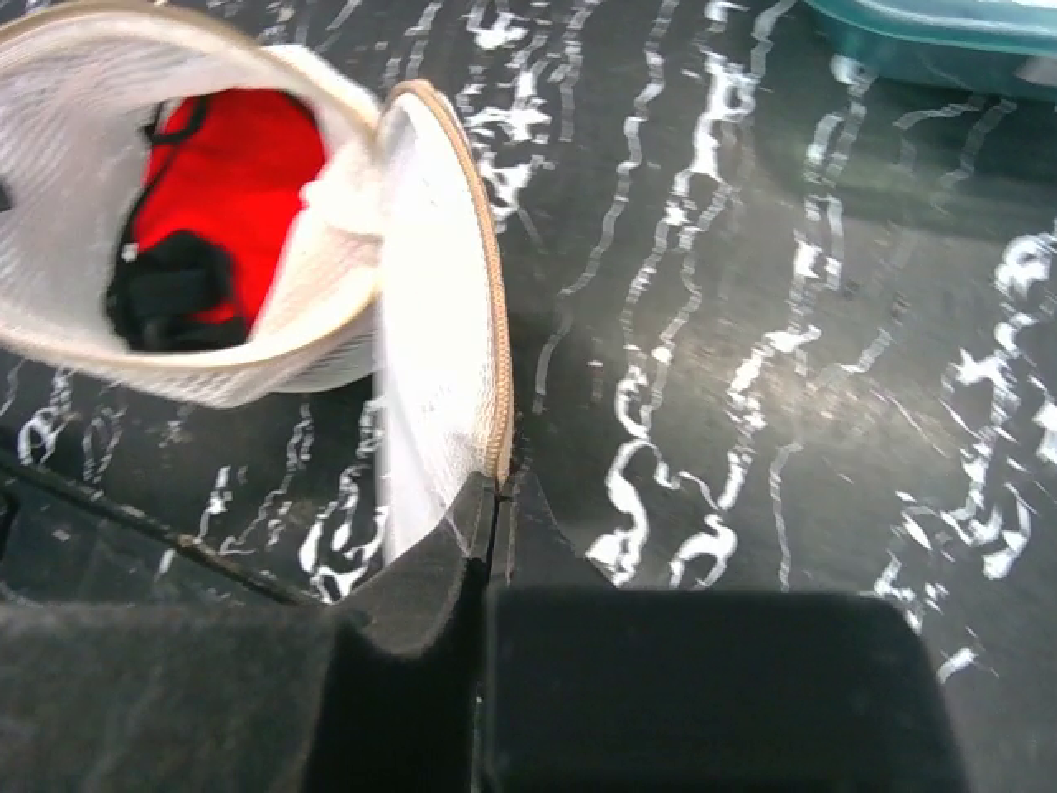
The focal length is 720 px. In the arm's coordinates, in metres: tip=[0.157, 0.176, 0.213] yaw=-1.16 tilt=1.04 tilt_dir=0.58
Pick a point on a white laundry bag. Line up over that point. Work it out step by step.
White laundry bag: pixel (33, 106)
Where the gripper would land: (632, 500)
Gap right in the picture ≈ -0.199 m
Gap up in the picture ≈ 0.147 m
Picture right, in the arm's axes = (cos(yaw), sin(yaw)) = (cos(-1.16), sin(-1.16)) = (0.399, -0.917)
Picture up, in the arm's axes = (-sin(yaw), cos(yaw)) = (0.917, 0.399)
Move = gap right × picture right + gap up × picture up = -0.199 × (0.399, -0.917) + 0.147 × (0.917, 0.399) = (0.055, 0.241) m
New position = tip + move = (0.157, 0.176) + (0.055, 0.241) = (0.212, 0.417) m
Distance to move = √(0.055² + 0.241²) = 0.247 m
Lined up before moving (within 0.02 m)? 0.247 ≥ 0.02, so no
